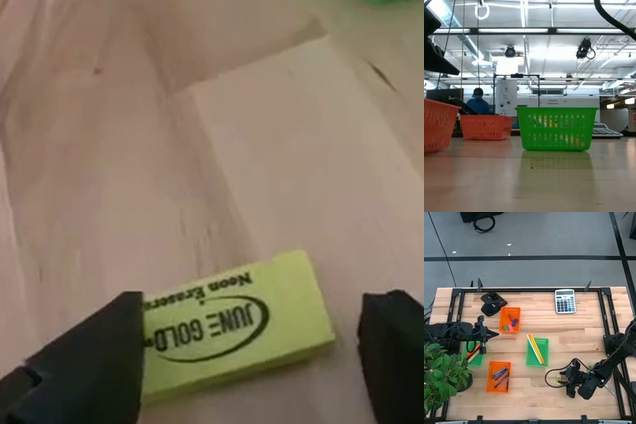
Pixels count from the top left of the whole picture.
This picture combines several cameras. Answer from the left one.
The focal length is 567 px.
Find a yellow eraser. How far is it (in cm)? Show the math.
Location: (236, 328)
Edges: (210, 277), (241, 375)
Size in the image = sqrt((241 - 210)^2 + (375 - 277)^2) = 103 px
Physical size ≈ 2.1 cm
Distance = focal length * physical size / size in the image = 567 * 2.1 / 103 = 11.6 cm
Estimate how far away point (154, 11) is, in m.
0.17
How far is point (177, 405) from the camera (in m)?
0.11
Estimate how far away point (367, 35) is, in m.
0.15
